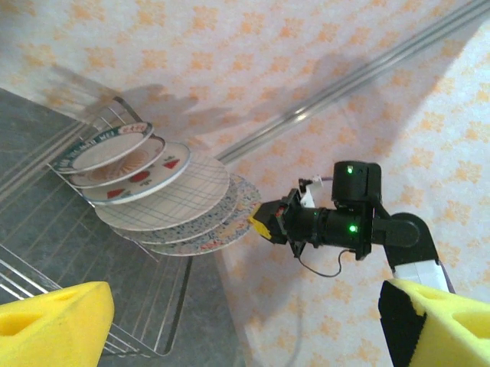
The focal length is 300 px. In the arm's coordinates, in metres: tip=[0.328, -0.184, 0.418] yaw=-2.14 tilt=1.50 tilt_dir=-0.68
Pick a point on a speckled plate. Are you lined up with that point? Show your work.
Speckled plate: pixel (235, 227)
Spot straight below the gripper: left of the picture
Gap right in the picture ~ 0.220 m
Gap up in the picture ~ 0.340 m
Picture right, in the arm's axes = (cos(yaw), sin(yaw)) = (cos(-2.14), sin(-2.14)) = (-0.539, -0.842)
Picture up, in the arm's axes = (-sin(yaw), cos(yaw)) = (0.842, -0.539)
Move = gap right * picture right + gap up * picture up = 0.220 * (-0.539, -0.842) + 0.340 * (0.842, -0.539) = (0.168, -0.369) m
New position = tip + move = (0.328, -0.184) + (0.168, -0.369) = (0.496, -0.553) m
Distance to move = sqrt(0.168**2 + (-0.369)**2) = 0.405 m
Lined up (within 0.02 m)? 0.405 >= 0.02, so no
